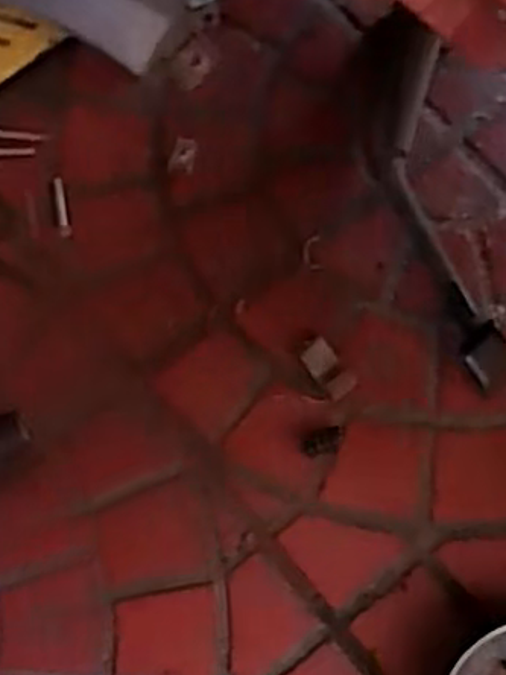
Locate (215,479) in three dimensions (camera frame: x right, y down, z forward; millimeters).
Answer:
(-22, 82, 559)

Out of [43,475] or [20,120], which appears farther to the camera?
[20,120]

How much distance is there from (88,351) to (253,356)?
3.82 inches

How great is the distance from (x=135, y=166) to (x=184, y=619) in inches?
10.85

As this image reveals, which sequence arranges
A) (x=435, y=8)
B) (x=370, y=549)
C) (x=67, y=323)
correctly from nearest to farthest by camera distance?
(x=435, y=8) < (x=370, y=549) < (x=67, y=323)

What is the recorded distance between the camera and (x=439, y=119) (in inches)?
24.71

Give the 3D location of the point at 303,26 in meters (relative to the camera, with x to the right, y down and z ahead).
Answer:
(0.033, -0.197, 0.648)

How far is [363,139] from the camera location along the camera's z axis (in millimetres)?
605

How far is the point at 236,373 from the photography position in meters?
0.582

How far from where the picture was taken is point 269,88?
0.637 meters

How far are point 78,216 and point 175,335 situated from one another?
96 millimetres

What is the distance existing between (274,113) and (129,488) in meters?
0.250

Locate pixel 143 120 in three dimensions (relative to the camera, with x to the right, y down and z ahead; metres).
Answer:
(-0.067, -0.132, 0.627)

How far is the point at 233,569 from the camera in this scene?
53.8cm

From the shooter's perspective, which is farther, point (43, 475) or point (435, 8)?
point (43, 475)

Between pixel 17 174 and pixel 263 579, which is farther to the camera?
pixel 17 174

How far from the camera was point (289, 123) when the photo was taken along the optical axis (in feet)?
2.052

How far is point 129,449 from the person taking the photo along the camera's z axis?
1.868ft

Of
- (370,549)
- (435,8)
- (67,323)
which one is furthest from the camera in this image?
(67,323)

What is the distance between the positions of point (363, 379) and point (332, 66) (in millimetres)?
201

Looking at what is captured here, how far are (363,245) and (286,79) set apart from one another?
0.393 ft

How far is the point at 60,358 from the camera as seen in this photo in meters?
0.588

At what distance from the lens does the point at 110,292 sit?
0.599m
